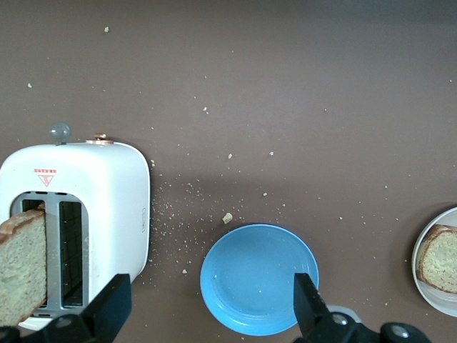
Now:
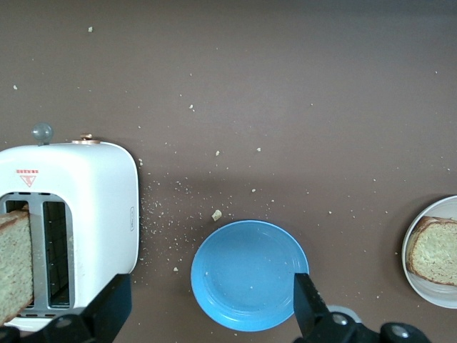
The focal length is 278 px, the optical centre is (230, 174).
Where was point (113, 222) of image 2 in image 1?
[126, 223]
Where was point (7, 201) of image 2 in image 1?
[23, 200]
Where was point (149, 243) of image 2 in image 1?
[159, 244]
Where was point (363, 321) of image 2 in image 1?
on the gripper
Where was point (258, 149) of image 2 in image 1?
[271, 153]
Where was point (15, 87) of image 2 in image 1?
[29, 85]
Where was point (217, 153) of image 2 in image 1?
[229, 156]
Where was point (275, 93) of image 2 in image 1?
[290, 98]
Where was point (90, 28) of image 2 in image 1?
[106, 29]
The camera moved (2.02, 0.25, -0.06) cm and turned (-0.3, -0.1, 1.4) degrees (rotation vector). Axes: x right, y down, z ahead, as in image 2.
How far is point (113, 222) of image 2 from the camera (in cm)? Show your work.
Match in image 1: (126, 223)
Lens distortion: small
Corrected for the turn = (126, 223) rotated by (0.3, 0.1, -1.4) degrees = (128, 224)
Parallax in x = 128 - 113 = 15 px
Pixels from centre = 128 - 230 = -102 px
Depth = (focal length · move right - pixels from centre · move ahead) / parallax = (278 · 2.02 - (-102) · (-0.06)) / 15 = (561.56 - 6.12) / 15 = 555.44 / 15 = 37.0 cm
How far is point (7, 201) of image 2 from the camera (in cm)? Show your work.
Match in image 1: (23, 200)
Lens distortion: small
Corrected for the turn = (23, 200) rotated by (0.3, 0.1, -1.4) degrees = (25, 204)
Parallax in x = 25 - 7 = 18 px
Pixels from centre = 25 - 230 = -205 px
Depth = (focal length · move right - pixels from centre · move ahead) / parallax = (278 · 2.02 - (-205) · (-0.06)) / 18 = (561.56 - 12.3) / 18 = 549.26 / 18 = 30.5 cm
